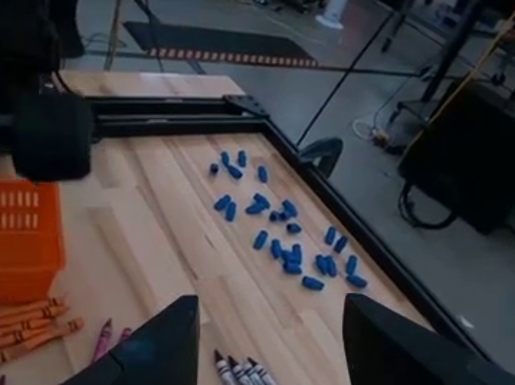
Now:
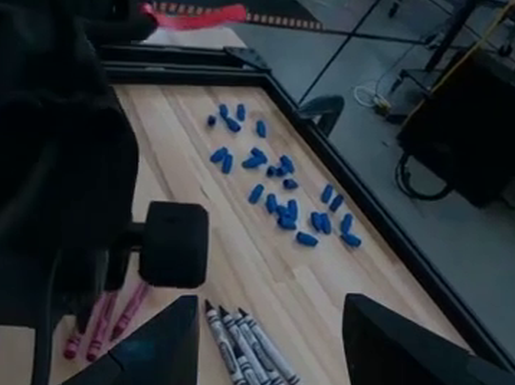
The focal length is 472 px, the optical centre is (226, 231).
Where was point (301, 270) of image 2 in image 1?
[308, 314]
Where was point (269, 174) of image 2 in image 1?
[272, 219]
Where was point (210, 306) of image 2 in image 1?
[220, 357]
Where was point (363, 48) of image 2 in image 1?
[360, 82]
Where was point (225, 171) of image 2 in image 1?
[229, 219]
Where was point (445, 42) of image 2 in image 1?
[439, 73]
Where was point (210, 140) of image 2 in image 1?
[213, 188]
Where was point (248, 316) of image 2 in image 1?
[257, 365]
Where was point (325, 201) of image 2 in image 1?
[329, 243]
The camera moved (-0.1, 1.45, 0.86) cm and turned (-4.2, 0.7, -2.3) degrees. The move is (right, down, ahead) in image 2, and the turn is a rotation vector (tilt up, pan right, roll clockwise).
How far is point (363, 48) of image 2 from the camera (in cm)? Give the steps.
Same point in image 1: (360, 82)
Lens distortion: small
Corrected for the turn = (360, 82) rotated by (4.2, -0.7, 2.3) degrees = (364, 49)
Shift in x = 364 - 363 = 1 px, too small to triangulate
Depth ≈ 340.6 cm
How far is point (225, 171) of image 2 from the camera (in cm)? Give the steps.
Same point in image 1: (229, 219)
Lens distortion: small
Corrected for the turn = (229, 219) rotated by (4.2, -0.7, 2.3) degrees = (224, 184)
Shift in y = 184 - 171 = 13 px
Pixels from centre = 184 - 231 = -47 px
Depth = (focal length × move down - pixels from centre × move ahead) / shift = (472 × 1.45 - (-47) × 0.86) / 13 = (684.4 - (-40.42)) / 13 = 724.82 / 13 = 55.8 cm
